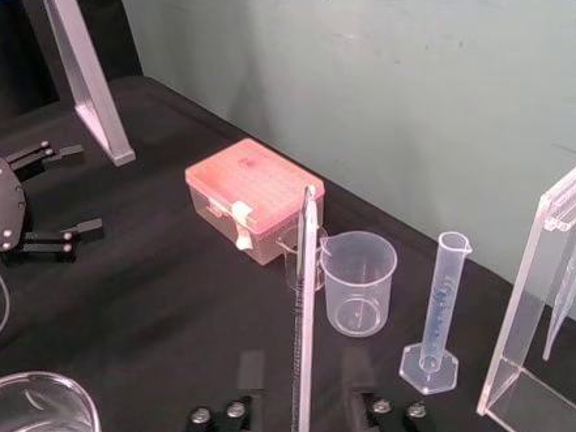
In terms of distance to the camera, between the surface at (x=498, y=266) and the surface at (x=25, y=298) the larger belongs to the surface at (x=498, y=266).
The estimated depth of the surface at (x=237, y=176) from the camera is 49.4 cm.
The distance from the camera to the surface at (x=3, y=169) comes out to 40.0 cm.
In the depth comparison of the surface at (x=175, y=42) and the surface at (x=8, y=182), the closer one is the surface at (x=8, y=182).
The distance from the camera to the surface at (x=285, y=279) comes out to 46.2 cm.
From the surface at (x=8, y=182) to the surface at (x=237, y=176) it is 19.7 cm.
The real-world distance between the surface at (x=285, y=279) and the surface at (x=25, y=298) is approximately 24.0 cm.
